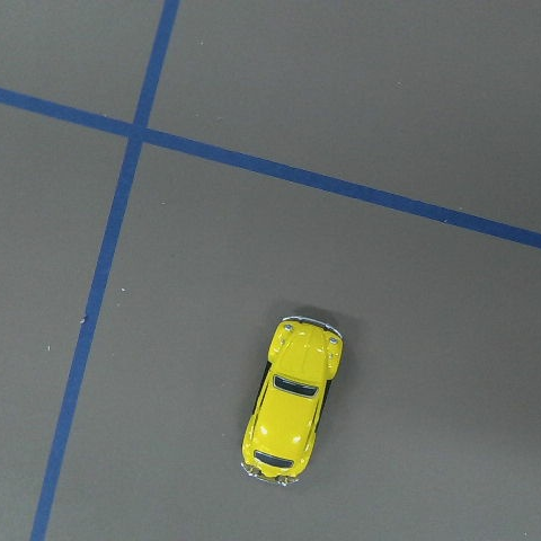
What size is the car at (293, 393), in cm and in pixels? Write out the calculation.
True size ≈ 11.5 cm
Endpoints: (268, 482), (314, 320)
Size in pixels = √((314 − 268)² + (482 − 320)²) = 168 px
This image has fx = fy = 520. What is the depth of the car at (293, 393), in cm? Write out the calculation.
Depth = focal length × true size ÷ size in pixels = 520 × 11.5 ÷ 168 = 35.6 cm
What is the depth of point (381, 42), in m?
0.362
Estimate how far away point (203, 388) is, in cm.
37.4
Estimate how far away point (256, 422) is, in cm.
34.4
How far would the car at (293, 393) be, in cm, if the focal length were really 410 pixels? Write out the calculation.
Depth = focal length × true size ÷ size in pixels = 410 × 11.5 ÷ 168 = 28.1 cm
